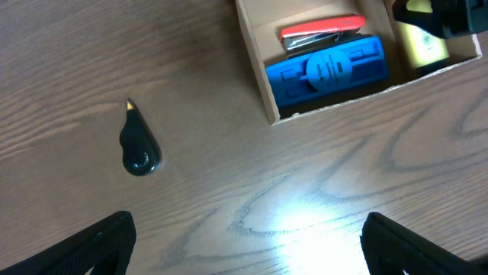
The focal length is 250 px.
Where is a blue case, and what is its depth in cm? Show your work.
Position in the image: (346, 66)
Endpoints: (321, 50), (333, 91)
Apparent span = √((333 - 321)² + (91 - 50)²) = 43 px
Actual span ≈ 5.0 cm
Distance = focal length · actual span / apparent span = 250 · 5.0 / 43 = 29.1 cm
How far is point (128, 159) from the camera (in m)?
0.311
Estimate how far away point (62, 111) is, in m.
0.335
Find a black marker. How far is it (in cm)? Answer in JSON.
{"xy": [141, 157], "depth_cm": 31.1}
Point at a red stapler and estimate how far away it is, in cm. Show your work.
Position in the image: (307, 34)
Endpoints: (281, 41), (364, 22)
Apparent span = √((364 - 281)² + (41 - 22)²) = 85 px
Actual span ≈ 10.2 cm
Distance = focal length · actual span / apparent span = 250 · 10.2 / 85 = 30.0 cm
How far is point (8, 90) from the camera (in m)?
0.339
